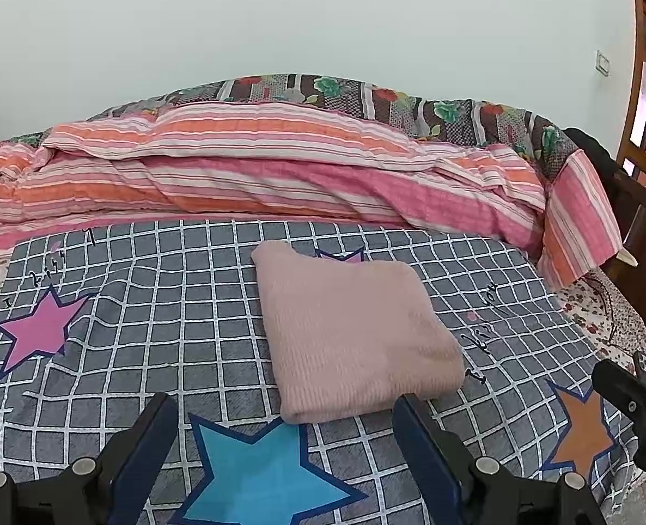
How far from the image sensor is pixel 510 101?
753mm

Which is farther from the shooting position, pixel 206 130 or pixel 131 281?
pixel 206 130

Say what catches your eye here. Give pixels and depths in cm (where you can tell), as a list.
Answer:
- striped pink-orange quilt (268,171): 56.8 cm
- pale wall (268,13)

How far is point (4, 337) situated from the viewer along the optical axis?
292mm

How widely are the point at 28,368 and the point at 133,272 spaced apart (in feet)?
0.690

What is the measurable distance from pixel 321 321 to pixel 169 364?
6.84 inches

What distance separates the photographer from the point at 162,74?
26.35 inches

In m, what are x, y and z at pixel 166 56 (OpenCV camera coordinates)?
(-0.359, -0.528, 0.651)

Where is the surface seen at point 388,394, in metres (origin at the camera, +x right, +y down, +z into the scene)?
(0.063, 0.120, 0.288)

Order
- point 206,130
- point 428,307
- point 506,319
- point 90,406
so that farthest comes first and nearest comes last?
point 206,130 > point 506,319 > point 428,307 > point 90,406

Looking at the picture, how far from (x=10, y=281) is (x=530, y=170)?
3.456 feet

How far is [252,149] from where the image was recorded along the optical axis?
0.548 meters

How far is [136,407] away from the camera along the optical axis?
269mm

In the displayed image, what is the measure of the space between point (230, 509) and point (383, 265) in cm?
36.3

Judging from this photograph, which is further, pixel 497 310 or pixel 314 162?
pixel 314 162

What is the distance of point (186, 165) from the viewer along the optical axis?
547mm

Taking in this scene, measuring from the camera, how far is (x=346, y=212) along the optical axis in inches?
24.52

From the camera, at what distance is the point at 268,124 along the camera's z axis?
1.866ft
